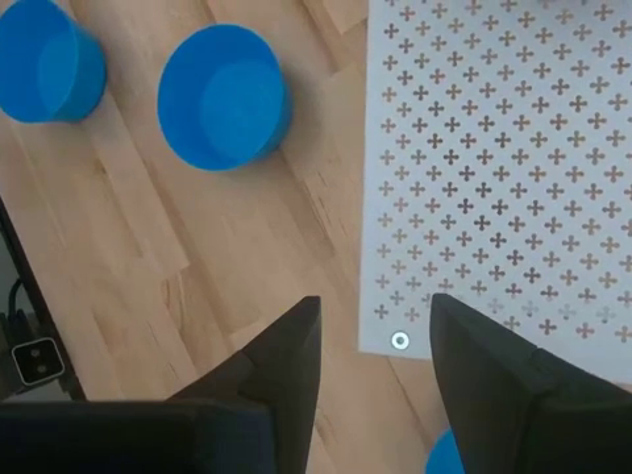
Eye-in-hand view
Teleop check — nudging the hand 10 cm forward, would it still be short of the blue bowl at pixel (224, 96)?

yes

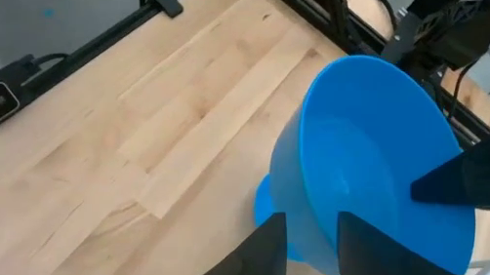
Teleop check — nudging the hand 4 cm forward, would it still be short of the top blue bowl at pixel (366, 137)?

yes

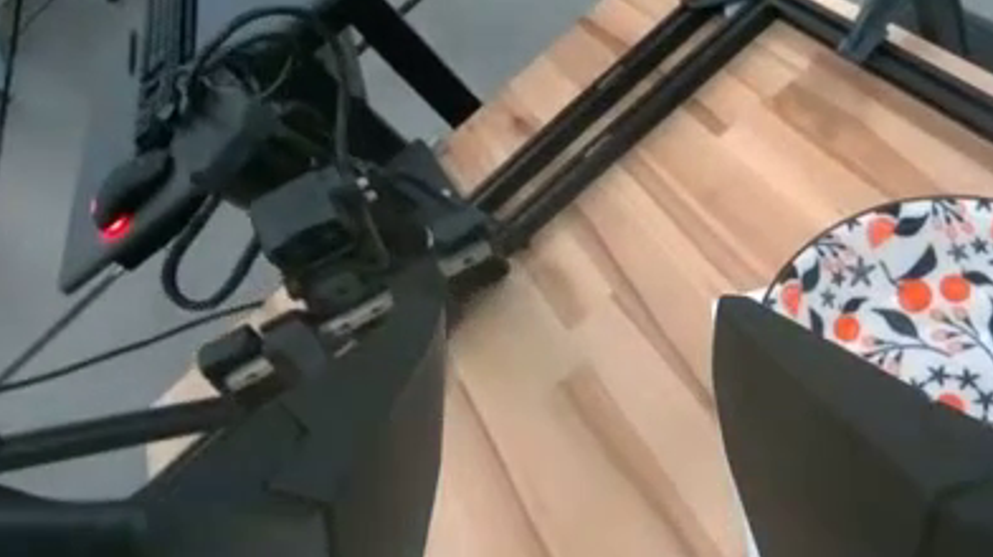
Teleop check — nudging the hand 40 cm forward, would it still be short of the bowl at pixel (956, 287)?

no

